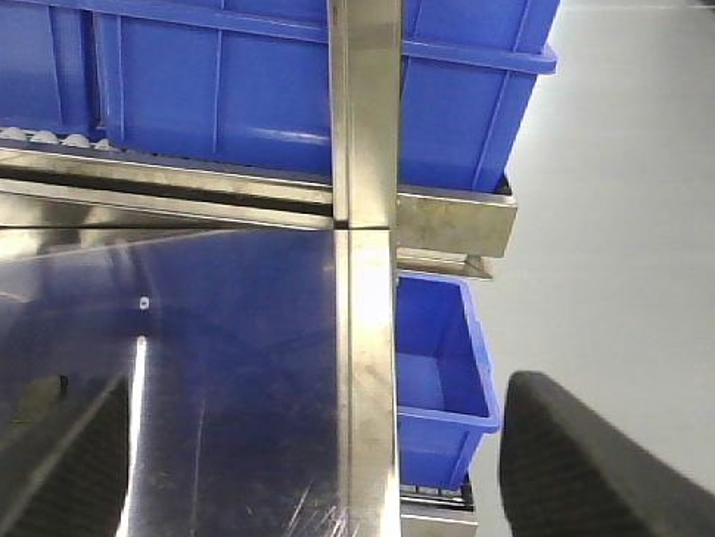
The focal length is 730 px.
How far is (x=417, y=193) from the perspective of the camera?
0.800 m

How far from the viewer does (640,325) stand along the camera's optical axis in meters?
1.934

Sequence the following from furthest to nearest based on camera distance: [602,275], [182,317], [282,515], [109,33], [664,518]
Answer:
1. [602,275]
2. [109,33]
3. [182,317]
4. [282,515]
5. [664,518]

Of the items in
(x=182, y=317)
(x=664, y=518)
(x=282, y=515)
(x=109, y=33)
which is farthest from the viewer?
(x=109, y=33)

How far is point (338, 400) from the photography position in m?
0.554

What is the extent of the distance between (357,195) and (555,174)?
2008 millimetres

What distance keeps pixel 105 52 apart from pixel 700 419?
1486mm

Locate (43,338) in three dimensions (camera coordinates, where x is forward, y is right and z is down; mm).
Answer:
(600, -262, 59)

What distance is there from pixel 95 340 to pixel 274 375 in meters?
0.158

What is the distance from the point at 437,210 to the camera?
800mm

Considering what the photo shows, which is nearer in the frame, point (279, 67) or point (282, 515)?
point (282, 515)

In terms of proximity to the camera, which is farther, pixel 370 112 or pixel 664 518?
pixel 370 112

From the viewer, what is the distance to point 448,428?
111.9cm

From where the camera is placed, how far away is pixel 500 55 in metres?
0.733

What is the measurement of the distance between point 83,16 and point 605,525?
31.10 inches

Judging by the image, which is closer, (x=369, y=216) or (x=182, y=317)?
(x=182, y=317)

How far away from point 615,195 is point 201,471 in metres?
2.240

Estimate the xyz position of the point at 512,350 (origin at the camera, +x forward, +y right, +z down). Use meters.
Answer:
(1.844, 0.382, 0.202)

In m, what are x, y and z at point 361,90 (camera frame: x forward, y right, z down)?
(0.659, 0.004, -0.162)

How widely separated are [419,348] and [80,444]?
1419 mm

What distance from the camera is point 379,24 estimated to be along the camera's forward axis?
0.622 m

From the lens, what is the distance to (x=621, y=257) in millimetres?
2189

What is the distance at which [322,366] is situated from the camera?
22.99 inches
